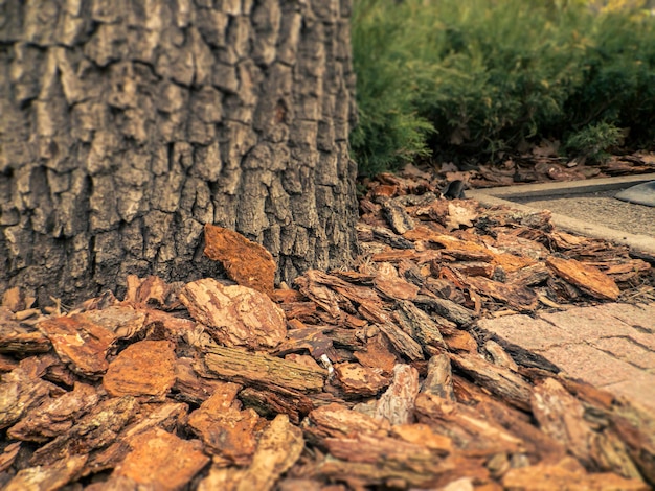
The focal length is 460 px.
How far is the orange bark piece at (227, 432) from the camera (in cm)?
44.9
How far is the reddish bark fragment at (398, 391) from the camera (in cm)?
47.2
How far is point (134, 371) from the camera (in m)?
0.504
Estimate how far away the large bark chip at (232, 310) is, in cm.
56.8
